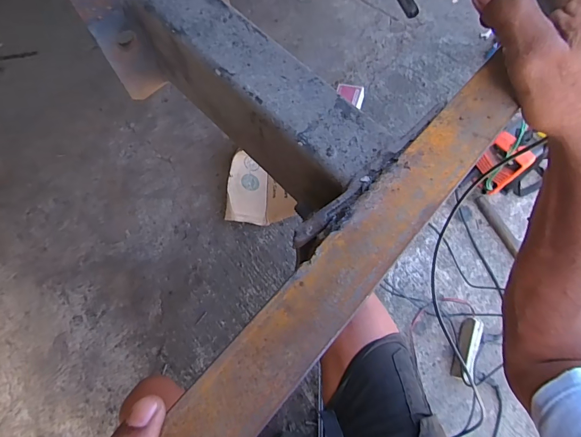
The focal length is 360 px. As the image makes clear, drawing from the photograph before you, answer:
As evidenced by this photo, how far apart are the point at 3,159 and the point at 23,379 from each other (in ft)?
1.964

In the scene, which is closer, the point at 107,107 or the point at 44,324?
the point at 44,324

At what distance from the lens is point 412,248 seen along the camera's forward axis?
0.942 m

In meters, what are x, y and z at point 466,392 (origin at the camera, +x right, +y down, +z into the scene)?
(0.394, 0.389, 0.812)

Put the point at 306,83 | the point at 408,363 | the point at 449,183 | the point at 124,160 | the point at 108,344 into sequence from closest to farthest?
the point at 449,183 < the point at 306,83 < the point at 408,363 < the point at 108,344 < the point at 124,160

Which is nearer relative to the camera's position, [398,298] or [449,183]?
[449,183]

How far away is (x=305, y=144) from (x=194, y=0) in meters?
0.147

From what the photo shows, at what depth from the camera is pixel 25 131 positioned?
3.440 ft

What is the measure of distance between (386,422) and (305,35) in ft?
3.742

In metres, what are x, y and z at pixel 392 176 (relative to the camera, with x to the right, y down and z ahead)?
(0.059, -0.025, 0.211)

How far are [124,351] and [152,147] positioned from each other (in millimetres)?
547

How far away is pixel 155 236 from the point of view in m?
0.926

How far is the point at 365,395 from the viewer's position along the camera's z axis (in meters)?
0.564

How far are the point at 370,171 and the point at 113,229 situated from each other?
87.0 centimetres

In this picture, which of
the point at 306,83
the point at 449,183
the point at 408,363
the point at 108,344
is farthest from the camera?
the point at 108,344

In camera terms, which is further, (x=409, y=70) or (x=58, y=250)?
(x=409, y=70)

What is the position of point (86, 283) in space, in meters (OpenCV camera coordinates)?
(-0.488, 0.155, 0.871)

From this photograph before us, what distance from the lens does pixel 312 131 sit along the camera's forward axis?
0.230 metres

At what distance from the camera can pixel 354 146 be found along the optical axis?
226 mm

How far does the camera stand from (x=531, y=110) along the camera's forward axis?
22.6cm

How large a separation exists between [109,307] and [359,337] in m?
0.600

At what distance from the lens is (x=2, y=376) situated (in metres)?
0.788

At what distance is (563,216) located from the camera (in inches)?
10.71
